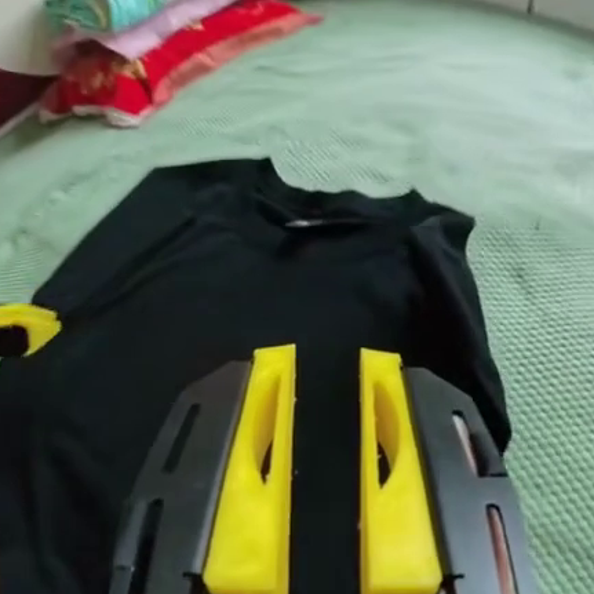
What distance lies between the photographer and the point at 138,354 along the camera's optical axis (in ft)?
1.212

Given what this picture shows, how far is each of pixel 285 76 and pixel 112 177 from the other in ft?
1.385

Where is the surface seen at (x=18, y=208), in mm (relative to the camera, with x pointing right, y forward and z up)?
(-536, 645, 189)

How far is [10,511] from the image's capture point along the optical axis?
29.6cm

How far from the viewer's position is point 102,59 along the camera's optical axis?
829mm

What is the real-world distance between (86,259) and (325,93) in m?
0.502

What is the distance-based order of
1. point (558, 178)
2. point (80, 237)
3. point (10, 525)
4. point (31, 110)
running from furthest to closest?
point (31, 110) → point (80, 237) → point (558, 178) → point (10, 525)

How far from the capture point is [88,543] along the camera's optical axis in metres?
0.266

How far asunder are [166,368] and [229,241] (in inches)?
6.20

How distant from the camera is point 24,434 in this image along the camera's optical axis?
34.3 cm

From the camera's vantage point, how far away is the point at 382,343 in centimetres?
32.5

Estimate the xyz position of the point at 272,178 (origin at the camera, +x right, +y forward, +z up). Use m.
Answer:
(-0.032, 0.484, 0.150)

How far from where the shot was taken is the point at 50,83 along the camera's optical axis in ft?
3.075

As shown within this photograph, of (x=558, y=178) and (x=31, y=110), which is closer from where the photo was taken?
(x=558, y=178)

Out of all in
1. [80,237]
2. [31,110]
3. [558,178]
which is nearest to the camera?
[558,178]

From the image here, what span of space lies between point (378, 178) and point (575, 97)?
21.28 inches

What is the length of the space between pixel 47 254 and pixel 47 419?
27.9 centimetres

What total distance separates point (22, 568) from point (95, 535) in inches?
3.98

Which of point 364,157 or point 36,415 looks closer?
point 36,415

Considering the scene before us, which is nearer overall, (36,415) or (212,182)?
(36,415)

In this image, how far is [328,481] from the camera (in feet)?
0.875

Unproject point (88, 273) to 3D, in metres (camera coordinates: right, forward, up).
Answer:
(-0.259, 0.451, 0.037)

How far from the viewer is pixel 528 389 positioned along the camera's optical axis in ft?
0.888
